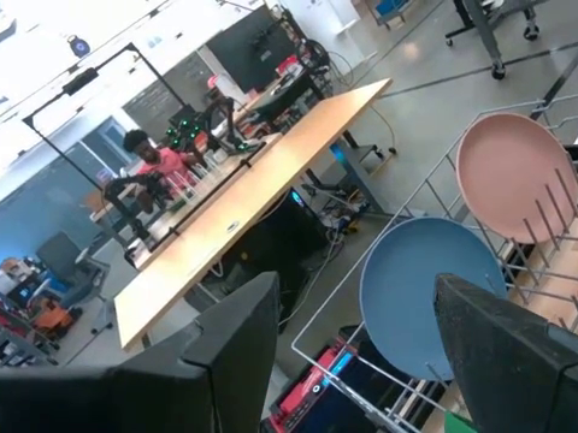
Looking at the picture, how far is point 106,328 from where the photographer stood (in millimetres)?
4094

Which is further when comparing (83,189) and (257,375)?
(83,189)

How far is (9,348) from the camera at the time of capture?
455.6 cm

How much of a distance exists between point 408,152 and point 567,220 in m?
2.566

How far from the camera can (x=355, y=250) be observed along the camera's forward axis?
246.6 cm

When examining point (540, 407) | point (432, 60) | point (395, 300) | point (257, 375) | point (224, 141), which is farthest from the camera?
point (432, 60)

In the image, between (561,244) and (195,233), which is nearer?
(561,244)

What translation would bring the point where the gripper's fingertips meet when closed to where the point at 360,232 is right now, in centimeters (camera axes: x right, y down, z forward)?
(46.5, 8.9, 248.5)

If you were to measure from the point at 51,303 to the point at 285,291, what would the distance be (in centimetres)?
365.1

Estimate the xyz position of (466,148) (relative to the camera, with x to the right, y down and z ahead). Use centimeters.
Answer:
(25.3, -9.7, 53.5)

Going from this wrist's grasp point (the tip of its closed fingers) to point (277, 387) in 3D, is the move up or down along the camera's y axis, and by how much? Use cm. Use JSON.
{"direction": "down", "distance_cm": 83.4}

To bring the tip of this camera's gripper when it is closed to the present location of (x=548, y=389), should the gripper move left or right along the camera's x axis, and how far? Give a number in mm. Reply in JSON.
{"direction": "right", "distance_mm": 22}

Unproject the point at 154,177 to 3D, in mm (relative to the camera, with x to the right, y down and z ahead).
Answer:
(-912, -268, 2761)

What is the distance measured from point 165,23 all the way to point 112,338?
319.5 cm

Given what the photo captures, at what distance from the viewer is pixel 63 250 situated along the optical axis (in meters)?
4.440

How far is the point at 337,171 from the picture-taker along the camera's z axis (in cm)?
335.2

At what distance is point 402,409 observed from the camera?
0.473 m

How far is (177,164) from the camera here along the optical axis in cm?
283.9

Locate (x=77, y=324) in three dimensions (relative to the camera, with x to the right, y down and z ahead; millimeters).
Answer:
(-2504, 1286, 4833)

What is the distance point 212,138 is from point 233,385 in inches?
119.51

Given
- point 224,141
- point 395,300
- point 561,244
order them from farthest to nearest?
point 224,141 > point 561,244 > point 395,300

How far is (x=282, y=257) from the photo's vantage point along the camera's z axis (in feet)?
8.068

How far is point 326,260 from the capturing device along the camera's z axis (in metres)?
2.577

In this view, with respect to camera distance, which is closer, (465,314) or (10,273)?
(465,314)

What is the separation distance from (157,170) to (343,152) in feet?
4.346

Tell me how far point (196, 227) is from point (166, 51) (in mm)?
2816

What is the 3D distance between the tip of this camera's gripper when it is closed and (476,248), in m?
0.435
